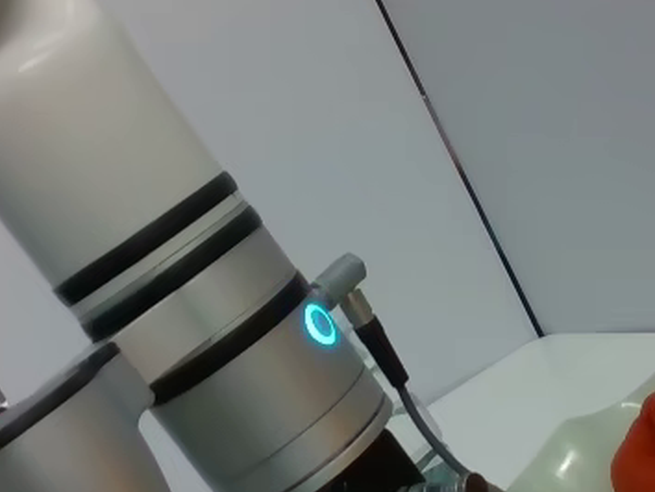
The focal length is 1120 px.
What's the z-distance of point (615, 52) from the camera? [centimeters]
70.8 cm

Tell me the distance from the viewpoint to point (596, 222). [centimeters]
80.8 cm

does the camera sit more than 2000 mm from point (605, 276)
no

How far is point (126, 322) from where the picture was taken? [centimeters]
31.1 cm

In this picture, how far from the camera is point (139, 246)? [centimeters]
30.6 cm

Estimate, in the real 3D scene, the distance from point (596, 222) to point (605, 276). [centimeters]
4.7 cm

